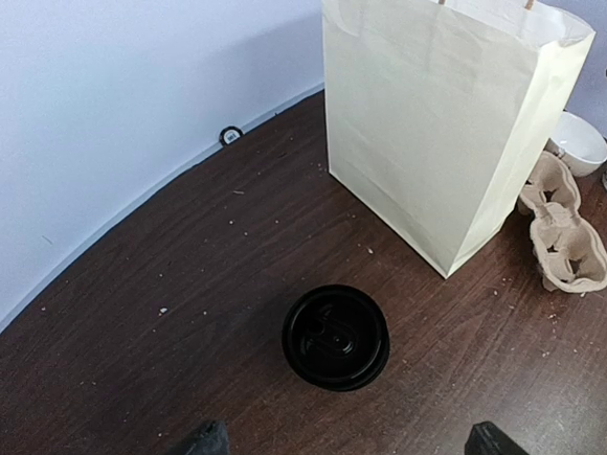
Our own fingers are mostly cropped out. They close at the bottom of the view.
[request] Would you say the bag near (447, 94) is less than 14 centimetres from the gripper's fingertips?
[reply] no
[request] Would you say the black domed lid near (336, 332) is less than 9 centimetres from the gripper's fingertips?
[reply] no
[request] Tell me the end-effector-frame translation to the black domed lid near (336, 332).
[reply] left by 1.0 centimetres / down by 9.6 centimetres / forward by 19.1 centimetres
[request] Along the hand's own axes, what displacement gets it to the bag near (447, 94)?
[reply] right by 7.1 centimetres / up by 10.3 centimetres / forward by 19.4 centimetres
